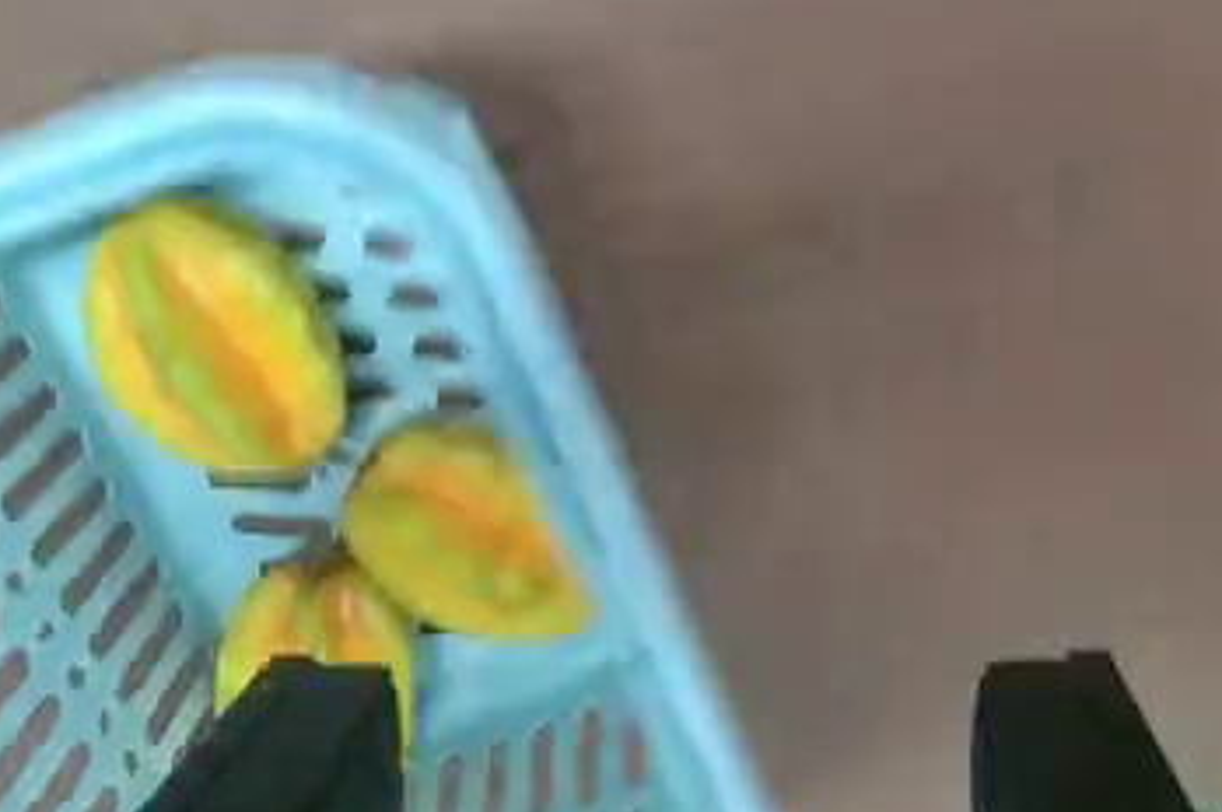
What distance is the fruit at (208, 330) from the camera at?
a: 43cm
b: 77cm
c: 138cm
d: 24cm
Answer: a
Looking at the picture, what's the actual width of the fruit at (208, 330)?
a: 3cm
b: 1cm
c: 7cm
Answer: c
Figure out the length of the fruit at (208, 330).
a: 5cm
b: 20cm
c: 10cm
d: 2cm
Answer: c
